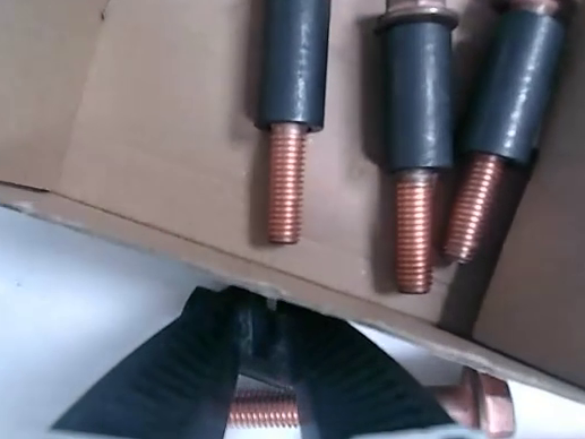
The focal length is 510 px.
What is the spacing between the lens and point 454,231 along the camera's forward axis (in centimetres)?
12.8

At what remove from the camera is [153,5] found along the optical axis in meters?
0.14

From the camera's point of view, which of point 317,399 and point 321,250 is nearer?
point 317,399

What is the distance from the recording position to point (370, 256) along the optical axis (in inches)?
5.33

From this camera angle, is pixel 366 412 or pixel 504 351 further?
pixel 504 351

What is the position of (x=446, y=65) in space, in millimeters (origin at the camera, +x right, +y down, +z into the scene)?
(38, -38, 125)

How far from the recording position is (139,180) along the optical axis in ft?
0.46

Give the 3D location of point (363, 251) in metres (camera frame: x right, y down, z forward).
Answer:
(0.019, 0.009, 0.136)

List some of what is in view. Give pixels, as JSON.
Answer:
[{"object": "cardboard box", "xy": [27, 63]}]

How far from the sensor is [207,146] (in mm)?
139

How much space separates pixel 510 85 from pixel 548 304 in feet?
0.17

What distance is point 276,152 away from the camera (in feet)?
0.42

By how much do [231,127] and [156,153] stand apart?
0.071 feet

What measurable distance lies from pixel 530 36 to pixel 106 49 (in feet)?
0.36

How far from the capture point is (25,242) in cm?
13.8

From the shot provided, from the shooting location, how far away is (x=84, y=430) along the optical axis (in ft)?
0.26

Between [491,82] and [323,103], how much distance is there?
4.2cm

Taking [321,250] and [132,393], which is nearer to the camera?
[132,393]
